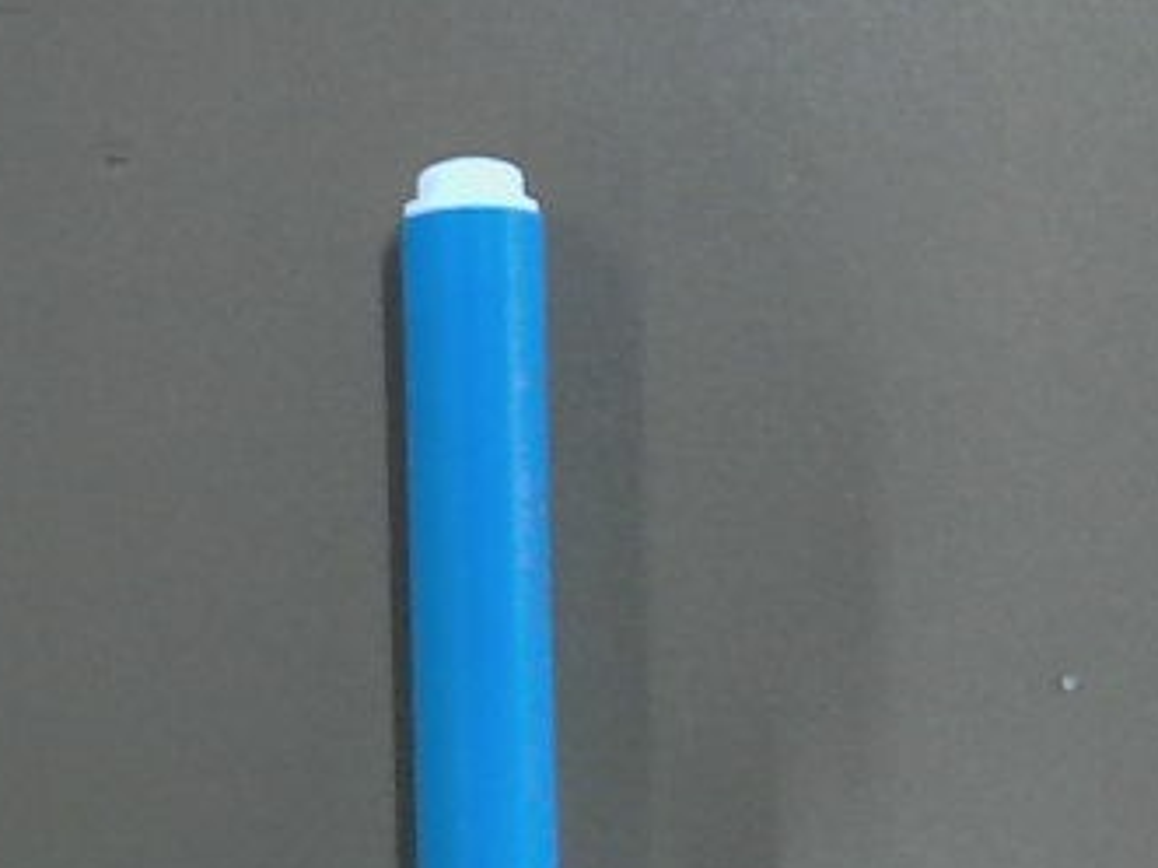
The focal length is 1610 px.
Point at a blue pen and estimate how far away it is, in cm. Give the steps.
Location: (477, 407)
Edges: (416, 705), (552, 702)
Span in the image = √((552 − 416)² + (705 − 702)²) = 136 px
Actual span ≈ 1.5 cm
Depth = focal length × actual span / span in the image = 1610 × 1.5 / 136 = 17.8 cm
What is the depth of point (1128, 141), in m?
0.186
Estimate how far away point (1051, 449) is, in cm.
18.5
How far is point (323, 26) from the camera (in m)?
0.187
